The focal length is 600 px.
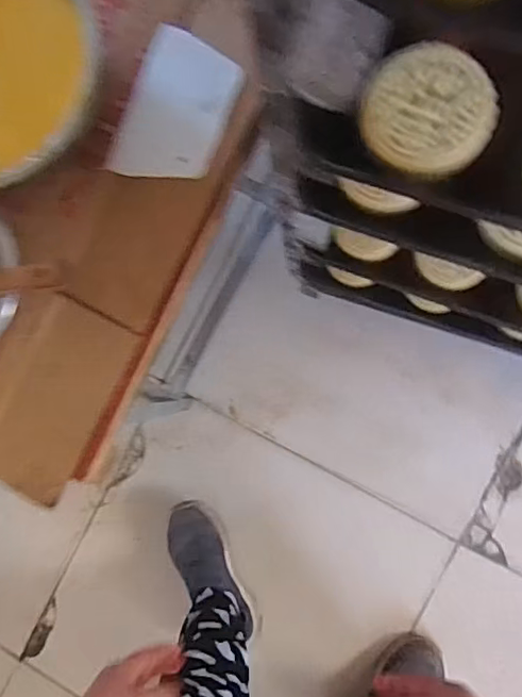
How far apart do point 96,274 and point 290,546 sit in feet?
2.393

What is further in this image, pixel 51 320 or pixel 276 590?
pixel 276 590

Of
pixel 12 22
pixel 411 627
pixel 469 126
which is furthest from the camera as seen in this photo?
pixel 411 627

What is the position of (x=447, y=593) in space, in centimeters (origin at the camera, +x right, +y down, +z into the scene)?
(32.2, 42.6, 105.6)

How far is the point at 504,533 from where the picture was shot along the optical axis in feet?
3.459

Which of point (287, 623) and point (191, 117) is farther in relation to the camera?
point (287, 623)

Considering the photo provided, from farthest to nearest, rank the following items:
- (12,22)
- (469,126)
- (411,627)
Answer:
(411,627) → (12,22) → (469,126)

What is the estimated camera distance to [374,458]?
42.98 inches

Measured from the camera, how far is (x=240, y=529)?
111.5cm

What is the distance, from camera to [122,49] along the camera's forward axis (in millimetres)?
586

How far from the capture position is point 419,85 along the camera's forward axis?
0.342 metres

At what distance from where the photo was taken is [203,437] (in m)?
1.112

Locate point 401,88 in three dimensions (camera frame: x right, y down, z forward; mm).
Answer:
(78, -145, 342)

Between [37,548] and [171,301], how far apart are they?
744mm

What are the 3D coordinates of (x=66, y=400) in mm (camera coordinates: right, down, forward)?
(-197, 53, 589)

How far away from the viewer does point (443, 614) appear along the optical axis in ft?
3.456

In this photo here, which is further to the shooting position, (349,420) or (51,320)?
(349,420)

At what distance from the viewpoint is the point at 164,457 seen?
43.87 inches

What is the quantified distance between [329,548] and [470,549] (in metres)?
0.243

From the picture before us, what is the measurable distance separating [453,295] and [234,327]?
507 millimetres

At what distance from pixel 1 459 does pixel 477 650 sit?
0.874 metres

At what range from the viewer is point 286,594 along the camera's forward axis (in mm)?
1097

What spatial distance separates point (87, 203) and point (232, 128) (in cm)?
15.9
